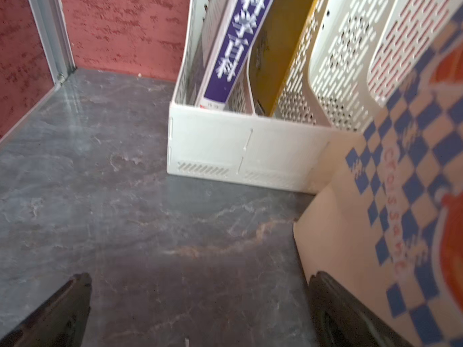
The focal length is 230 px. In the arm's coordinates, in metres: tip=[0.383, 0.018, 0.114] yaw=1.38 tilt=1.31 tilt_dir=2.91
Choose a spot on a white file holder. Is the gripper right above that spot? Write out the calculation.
White file holder: at (228, 150)
Spot straight below the gripper: (181, 341)
Gap right in the image ~ 0.039 m
Gap up in the image ~ 0.146 m
Image right, in the arm's axes = (cos(yaw), sin(yaw)) = (cos(1.38), sin(1.38)) = (0.190, 0.982)
Image up, in the arm's axes = (-sin(yaw), cos(yaw)) = (-0.982, 0.190)
Move = gap right * image right + gap up * image up = 0.039 * (0.190, 0.982) + 0.146 * (-0.982, 0.190) = (-0.136, 0.066) m
Target = tip + move = (0.383, 0.018) + (-0.136, 0.066) = (0.247, 0.084) m
Distance to move = sqrt((-0.136)**2 + 0.066**2) = 0.151 m
Lined up (within 0.02 m)? 0.151 >= 0.02, so no
